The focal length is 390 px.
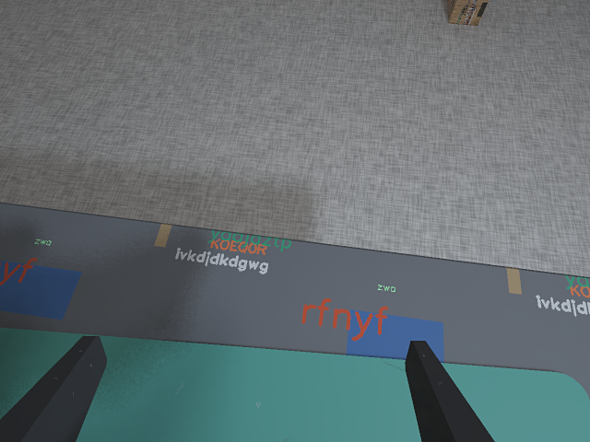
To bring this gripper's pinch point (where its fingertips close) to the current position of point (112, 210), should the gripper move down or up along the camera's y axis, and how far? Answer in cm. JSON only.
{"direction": "up", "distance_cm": 7.4}

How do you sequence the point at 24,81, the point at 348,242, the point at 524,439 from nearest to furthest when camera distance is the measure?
the point at 524,439 < the point at 348,242 < the point at 24,81

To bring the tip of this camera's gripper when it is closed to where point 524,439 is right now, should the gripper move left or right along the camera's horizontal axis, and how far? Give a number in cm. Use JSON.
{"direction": "right", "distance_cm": 13.8}

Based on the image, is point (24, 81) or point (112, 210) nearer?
point (112, 210)

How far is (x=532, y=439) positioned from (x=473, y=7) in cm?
171.2

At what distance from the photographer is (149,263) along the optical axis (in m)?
0.27

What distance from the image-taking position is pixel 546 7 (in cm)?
163.0

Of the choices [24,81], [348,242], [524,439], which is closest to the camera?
[524,439]

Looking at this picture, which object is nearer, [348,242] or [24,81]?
[348,242]

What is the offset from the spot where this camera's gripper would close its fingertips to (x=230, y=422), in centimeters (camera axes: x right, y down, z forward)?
(-2.4, 7.3, 9.6)

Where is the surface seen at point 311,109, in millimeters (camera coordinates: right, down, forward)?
(58, -402, 1400)

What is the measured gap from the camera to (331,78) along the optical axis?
1.47m

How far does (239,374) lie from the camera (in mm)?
232

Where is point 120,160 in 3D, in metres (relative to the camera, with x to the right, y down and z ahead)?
(-0.588, -0.203, 1.311)

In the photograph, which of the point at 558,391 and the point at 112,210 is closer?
the point at 558,391

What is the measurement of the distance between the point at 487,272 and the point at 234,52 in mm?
1505

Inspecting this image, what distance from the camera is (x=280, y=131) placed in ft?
4.45

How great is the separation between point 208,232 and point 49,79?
5.223ft

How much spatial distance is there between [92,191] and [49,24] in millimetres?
903

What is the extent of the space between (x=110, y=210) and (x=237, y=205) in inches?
15.76

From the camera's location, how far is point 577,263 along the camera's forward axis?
112.2 cm

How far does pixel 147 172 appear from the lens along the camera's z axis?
1288 mm

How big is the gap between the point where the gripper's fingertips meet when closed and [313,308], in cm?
13.0

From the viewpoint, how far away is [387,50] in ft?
5.02

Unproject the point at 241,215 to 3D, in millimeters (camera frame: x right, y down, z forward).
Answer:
(-167, -16, 1209)

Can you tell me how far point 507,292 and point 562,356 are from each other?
4.6 cm

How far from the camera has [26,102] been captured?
143.6 centimetres
